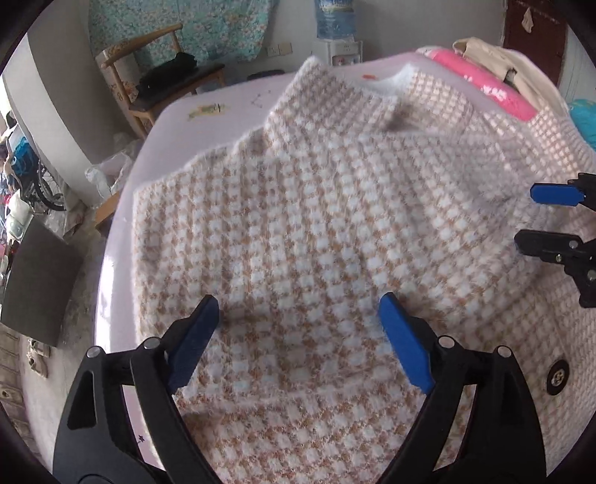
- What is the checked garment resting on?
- It is lying on a pale table-like surface.
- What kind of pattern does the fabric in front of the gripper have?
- A small brown and white check
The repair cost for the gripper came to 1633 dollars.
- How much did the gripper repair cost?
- 1633 dollars
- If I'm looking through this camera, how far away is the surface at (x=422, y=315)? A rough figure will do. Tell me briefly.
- Maybe 0.11 metres.
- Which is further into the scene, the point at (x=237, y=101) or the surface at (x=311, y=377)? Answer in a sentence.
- The more distant is the point at (x=237, y=101).
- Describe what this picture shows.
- Black gripper fingers with blue tips are held over a brown and white checked garment spread on a pale surface in a room with a wooden chair and a water dispenser behind.
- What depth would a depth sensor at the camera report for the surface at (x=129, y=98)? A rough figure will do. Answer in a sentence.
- The camera is 0.71 metres from the surface at (x=129, y=98).
